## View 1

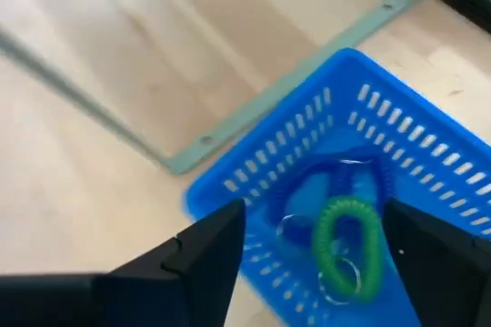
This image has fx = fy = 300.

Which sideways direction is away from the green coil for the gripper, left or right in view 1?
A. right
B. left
B
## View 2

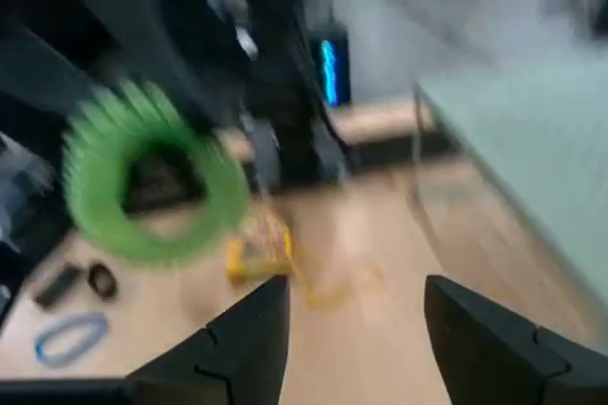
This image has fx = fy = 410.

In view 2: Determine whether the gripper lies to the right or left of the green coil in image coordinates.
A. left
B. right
B
